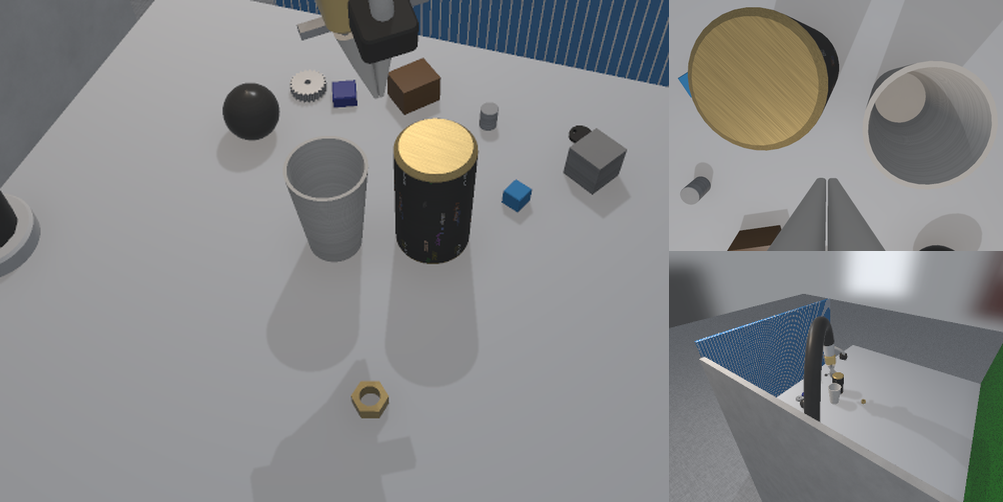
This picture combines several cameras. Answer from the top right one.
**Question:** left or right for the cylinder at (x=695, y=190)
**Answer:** Left.

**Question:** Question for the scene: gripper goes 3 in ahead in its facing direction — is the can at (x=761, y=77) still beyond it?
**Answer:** Nope.

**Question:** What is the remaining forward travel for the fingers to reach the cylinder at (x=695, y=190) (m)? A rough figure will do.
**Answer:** About 0.14 m.

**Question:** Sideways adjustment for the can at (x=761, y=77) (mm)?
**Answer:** Left: 29 mm.

